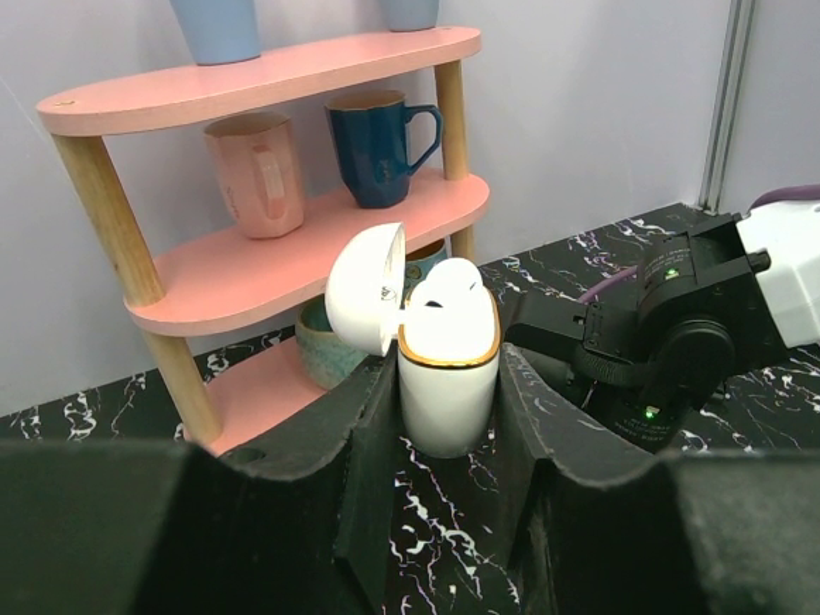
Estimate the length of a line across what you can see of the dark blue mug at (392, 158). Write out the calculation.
Physical span ~ 11.5 cm
Edge pixels: (380, 92), (401, 201)
Apparent span = sqrt((401 - 380)**2 + (201 - 92)**2) = 111 px
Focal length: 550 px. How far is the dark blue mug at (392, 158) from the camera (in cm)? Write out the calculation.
Depth = focal length * physical span / apparent span = 550 * 11.5 / 111 = 57.0 cm
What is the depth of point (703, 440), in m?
0.538
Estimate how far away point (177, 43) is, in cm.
55.6
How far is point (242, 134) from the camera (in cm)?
48.5
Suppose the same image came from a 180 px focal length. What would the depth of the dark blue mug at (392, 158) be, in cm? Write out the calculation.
Depth = focal length * physical span / apparent span = 180 * 11.5 / 111 = 18.6 cm
